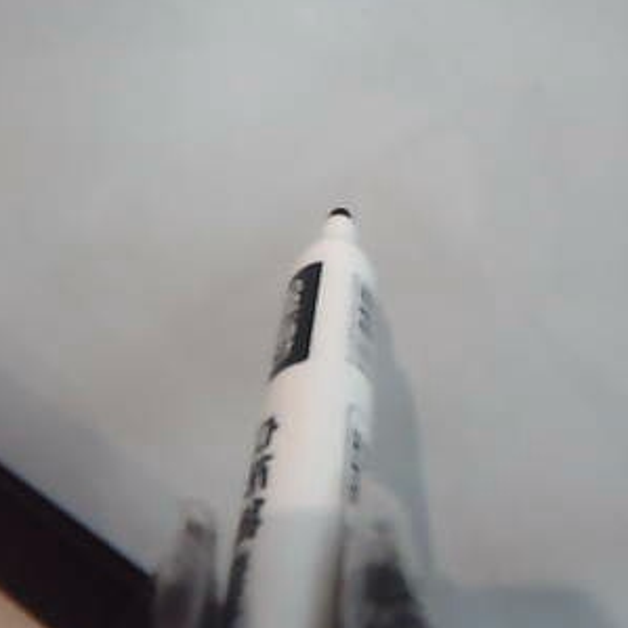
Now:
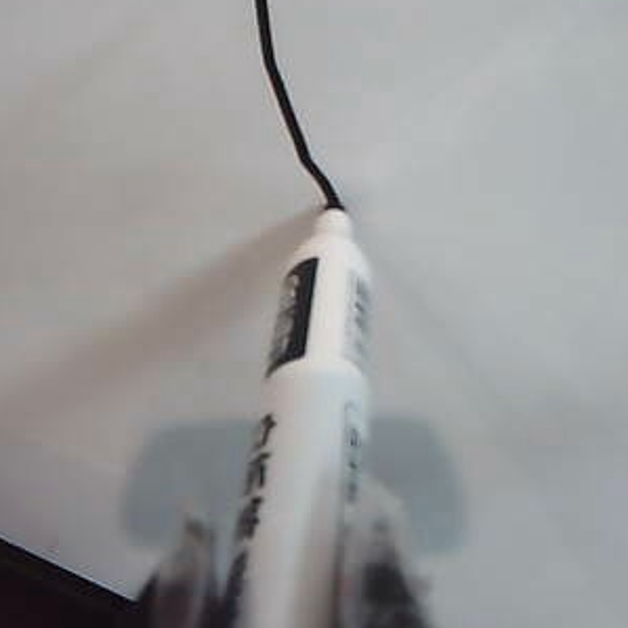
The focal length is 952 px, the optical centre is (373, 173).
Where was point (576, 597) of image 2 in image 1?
out of view
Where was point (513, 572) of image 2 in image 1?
out of view
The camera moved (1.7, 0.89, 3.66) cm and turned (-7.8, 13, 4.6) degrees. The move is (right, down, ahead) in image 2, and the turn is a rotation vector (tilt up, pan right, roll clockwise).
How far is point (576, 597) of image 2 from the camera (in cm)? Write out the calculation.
In image 1: out of view, so can't triangulate
Depth ≈ 21.9 cm
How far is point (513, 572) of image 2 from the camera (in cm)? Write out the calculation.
In image 1: out of view, so can't triangulate
Depth ≈ 22.3 cm
